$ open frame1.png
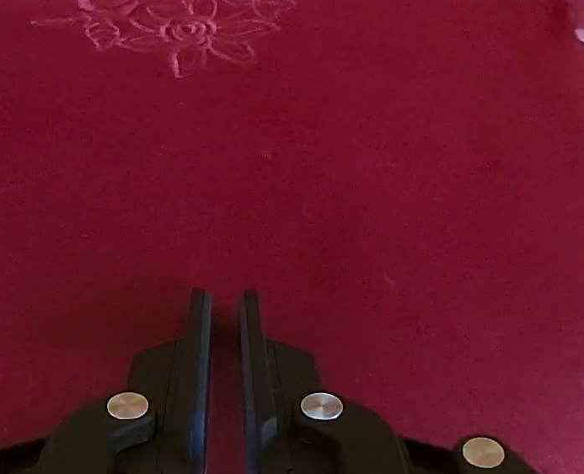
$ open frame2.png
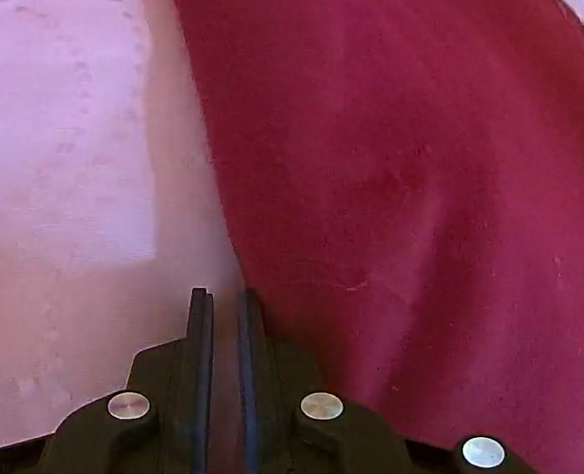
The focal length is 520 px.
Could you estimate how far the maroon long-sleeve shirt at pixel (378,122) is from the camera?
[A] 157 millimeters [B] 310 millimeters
[A]
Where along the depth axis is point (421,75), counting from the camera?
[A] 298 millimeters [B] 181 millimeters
[B]
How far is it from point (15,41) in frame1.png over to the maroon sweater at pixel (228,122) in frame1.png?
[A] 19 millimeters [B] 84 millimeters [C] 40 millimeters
[B]
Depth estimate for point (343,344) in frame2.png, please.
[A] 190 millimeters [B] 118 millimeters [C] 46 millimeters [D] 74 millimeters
[B]
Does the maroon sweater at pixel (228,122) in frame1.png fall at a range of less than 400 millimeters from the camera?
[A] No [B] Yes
[B]
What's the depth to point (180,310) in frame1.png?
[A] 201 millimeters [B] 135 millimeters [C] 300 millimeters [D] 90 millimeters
[B]
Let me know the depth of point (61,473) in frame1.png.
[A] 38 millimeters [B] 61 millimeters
[B]
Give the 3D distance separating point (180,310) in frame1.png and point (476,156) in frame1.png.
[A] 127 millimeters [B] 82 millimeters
[A]
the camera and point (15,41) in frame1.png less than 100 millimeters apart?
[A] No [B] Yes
[A]
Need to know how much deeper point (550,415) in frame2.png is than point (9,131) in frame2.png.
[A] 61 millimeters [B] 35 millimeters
[B]
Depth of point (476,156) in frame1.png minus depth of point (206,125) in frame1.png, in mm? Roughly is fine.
26 millimeters
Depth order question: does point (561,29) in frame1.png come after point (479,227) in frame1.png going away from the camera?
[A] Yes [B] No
[A]
